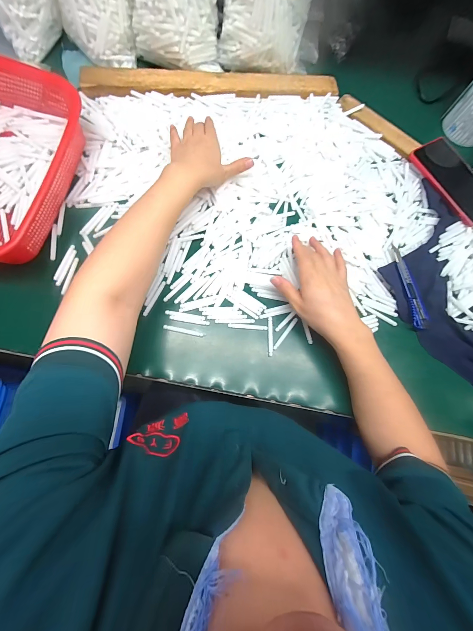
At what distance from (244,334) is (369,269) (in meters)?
0.229

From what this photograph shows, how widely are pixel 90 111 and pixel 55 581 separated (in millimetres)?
602

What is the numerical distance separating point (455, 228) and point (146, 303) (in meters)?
0.517

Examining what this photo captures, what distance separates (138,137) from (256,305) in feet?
1.134

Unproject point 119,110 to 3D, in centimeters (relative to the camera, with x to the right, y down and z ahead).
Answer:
(-20.0, -34.9, 45.5)

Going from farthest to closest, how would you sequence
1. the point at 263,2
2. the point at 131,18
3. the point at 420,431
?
the point at 131,18
the point at 263,2
the point at 420,431

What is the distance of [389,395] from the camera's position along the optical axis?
338 mm

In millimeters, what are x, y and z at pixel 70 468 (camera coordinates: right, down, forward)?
(-109, 100, 175)

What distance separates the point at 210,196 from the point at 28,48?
409 mm

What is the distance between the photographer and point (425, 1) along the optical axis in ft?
1.920

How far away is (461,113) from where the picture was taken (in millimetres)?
474

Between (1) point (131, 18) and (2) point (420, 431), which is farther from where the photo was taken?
(1) point (131, 18)

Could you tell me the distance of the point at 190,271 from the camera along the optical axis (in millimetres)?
413

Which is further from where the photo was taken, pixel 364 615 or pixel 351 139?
pixel 351 139

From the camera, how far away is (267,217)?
44.2cm

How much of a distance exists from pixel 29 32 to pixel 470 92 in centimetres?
74.7

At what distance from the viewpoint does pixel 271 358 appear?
39.2 cm

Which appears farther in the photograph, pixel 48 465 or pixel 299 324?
pixel 299 324

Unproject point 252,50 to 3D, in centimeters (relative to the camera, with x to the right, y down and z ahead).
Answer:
(2.6, -44.5, 44.9)

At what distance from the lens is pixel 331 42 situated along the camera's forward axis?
506 millimetres

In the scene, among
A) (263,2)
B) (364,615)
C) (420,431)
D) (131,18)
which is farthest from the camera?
(131,18)

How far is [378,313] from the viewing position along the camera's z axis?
0.419m

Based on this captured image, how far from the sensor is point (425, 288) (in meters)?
0.423
